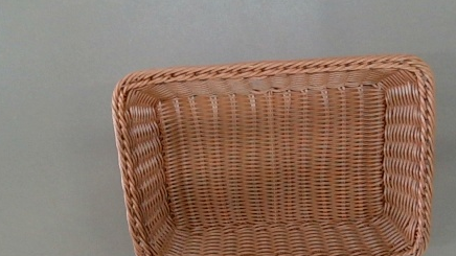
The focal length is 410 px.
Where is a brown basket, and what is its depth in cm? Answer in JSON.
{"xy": [260, 165], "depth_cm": 49.6}
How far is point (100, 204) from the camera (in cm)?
51.4
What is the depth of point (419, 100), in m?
0.417
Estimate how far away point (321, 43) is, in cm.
46.5
